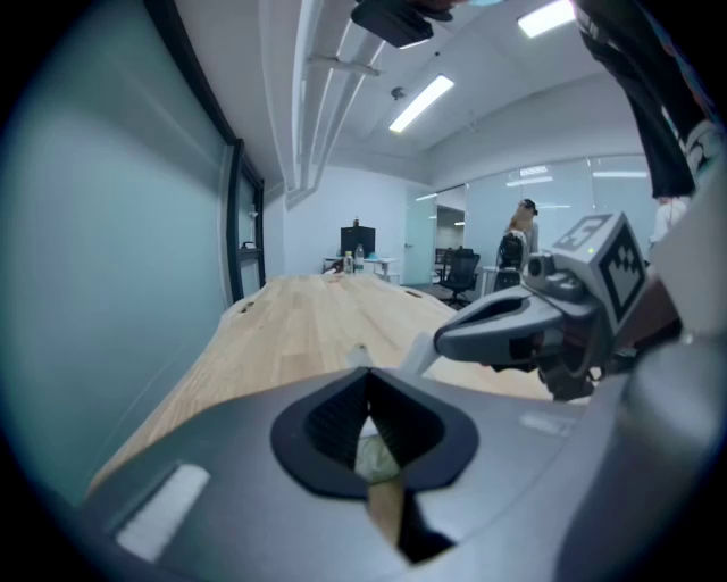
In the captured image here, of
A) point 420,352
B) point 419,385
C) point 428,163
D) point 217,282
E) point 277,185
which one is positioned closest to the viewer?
point 419,385

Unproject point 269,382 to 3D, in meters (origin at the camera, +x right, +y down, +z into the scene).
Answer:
(-0.152, 0.150, 0.224)

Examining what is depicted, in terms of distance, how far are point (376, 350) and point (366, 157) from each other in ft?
13.045

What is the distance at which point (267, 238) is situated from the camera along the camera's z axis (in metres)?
1.888

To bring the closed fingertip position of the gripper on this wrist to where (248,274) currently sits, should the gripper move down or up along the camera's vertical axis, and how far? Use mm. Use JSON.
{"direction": "up", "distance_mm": 180}

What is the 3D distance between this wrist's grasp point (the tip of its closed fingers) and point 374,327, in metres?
0.325

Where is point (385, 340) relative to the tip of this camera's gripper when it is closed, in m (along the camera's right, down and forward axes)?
(0.032, 0.068, 0.261)

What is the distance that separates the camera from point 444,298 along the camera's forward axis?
10.293 ft

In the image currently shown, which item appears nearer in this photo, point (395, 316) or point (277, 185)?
point (395, 316)

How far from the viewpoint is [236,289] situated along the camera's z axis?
108.9cm

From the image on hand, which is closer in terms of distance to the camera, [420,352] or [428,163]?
[420,352]

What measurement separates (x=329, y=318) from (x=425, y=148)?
15.923 ft

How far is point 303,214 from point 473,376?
3.330 m

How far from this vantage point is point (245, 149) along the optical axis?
39.51 inches

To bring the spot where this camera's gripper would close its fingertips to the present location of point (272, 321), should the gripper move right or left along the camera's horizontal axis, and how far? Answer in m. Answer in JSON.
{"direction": "left", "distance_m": 0.276}

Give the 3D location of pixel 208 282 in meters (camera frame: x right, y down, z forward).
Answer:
(-0.975, -0.024, 0.824)

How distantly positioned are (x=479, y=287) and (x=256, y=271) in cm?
355.3

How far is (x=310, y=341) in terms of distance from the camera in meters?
0.353

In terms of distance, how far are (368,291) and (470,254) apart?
283.5 centimetres

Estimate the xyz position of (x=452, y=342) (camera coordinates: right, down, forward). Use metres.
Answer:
(0.070, 0.047, 0.129)

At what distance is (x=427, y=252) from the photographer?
406.1cm

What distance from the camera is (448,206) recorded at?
148.66 inches

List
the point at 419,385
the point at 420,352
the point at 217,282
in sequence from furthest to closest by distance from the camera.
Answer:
1. the point at 217,282
2. the point at 420,352
3. the point at 419,385

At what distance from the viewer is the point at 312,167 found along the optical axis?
2276mm

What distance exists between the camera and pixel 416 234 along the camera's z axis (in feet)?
12.648

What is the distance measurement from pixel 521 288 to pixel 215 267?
141.0cm
